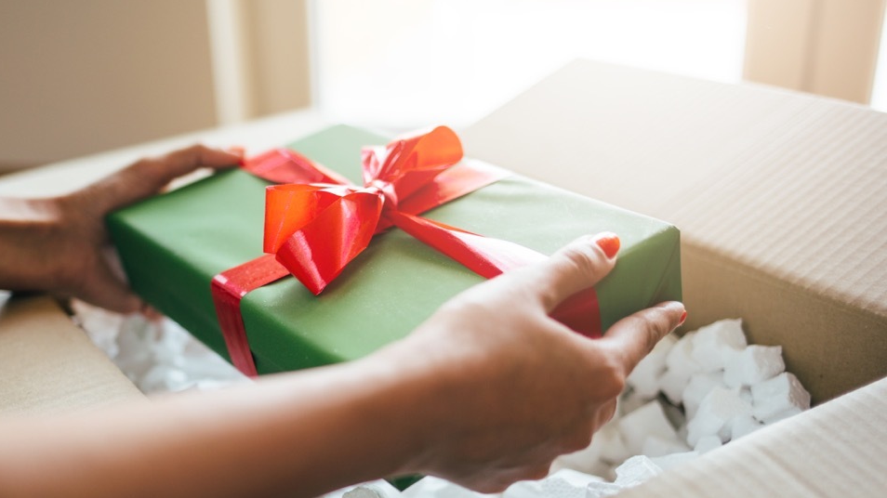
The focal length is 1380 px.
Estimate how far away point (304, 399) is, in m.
0.584
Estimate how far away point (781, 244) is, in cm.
78.0
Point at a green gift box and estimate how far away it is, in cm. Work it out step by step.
Position in the image: (380, 273)
Edge pixels: (126, 268), (680, 251)
Apparent size = √((680 − 126)² + (268 − 251)²) = 554 px
Real size ≈ 31.0 cm
Depth = focal length × real size ÷ apparent size = 1380 × 31.0 ÷ 554 = 77.2 cm
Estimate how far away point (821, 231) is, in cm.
77.5
